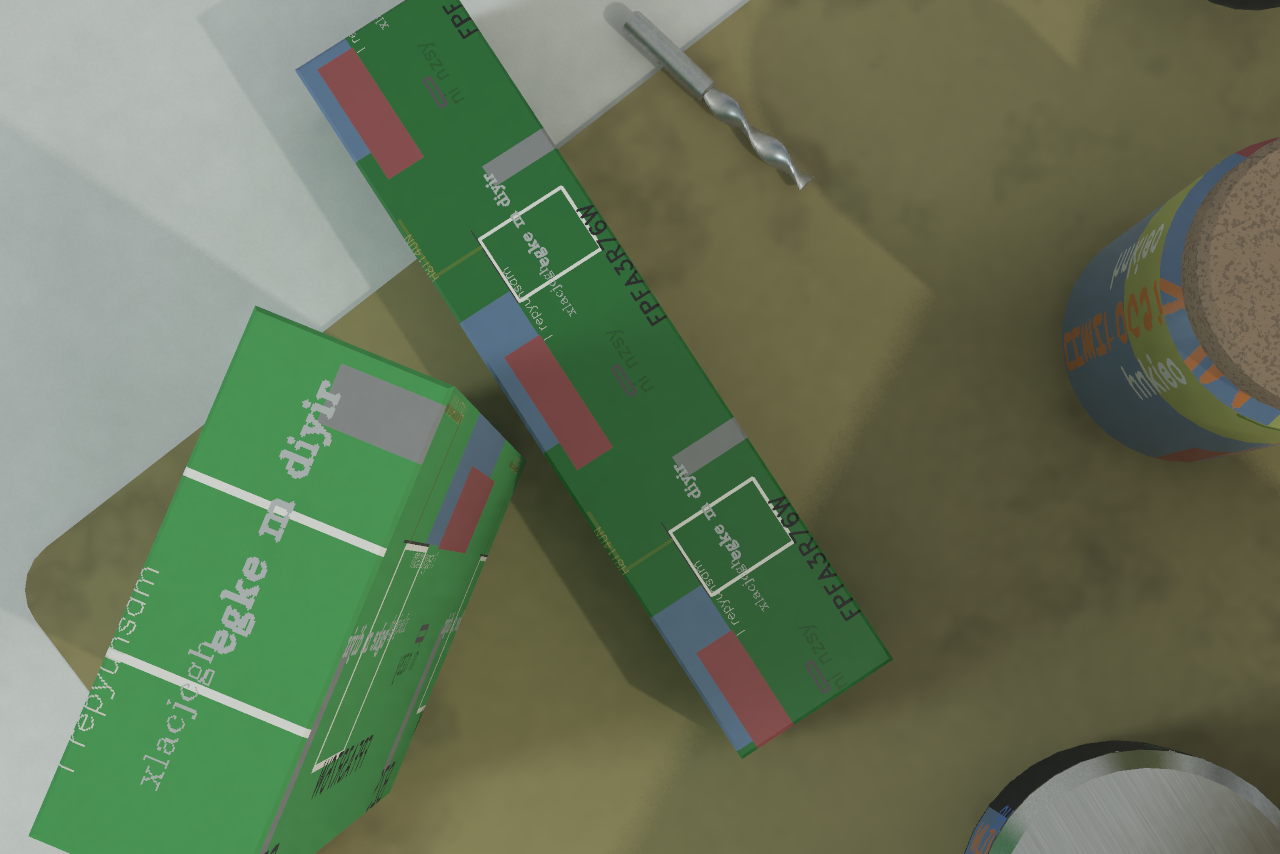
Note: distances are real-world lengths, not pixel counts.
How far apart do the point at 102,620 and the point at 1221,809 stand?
0.29m

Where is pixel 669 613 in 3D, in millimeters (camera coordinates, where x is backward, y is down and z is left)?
(-450, 45, -7)

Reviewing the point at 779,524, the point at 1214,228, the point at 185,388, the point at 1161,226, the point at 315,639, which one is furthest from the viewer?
the point at 185,388

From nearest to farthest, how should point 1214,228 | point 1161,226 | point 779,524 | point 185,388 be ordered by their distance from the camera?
point 1214,228
point 1161,226
point 779,524
point 185,388

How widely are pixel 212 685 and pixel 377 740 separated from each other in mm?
107

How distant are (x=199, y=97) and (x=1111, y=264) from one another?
242mm

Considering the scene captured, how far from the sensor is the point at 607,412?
0.45 m

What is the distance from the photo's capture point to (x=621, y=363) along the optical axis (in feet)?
1.49

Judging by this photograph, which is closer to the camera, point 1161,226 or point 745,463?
point 1161,226

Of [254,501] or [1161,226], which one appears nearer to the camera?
[254,501]

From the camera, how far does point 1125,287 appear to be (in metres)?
0.42

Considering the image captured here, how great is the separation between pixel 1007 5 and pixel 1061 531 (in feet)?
0.46

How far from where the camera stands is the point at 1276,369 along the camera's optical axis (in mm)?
373

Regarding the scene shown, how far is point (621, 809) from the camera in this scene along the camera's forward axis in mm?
483

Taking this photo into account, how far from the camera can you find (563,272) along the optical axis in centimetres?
45.7

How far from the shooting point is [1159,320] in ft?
1.30

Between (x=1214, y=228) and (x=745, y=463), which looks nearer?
(x=1214, y=228)

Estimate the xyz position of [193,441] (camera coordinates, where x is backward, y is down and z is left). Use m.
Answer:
(-0.491, 0.004, 0.118)

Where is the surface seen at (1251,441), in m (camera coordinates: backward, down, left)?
(-0.418, 0.003, -0.137)

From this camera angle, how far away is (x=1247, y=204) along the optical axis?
1.232ft

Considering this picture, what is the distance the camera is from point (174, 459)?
49.1 centimetres

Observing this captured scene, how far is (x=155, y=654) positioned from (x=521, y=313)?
0.18 meters

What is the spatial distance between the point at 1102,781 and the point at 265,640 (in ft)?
0.76
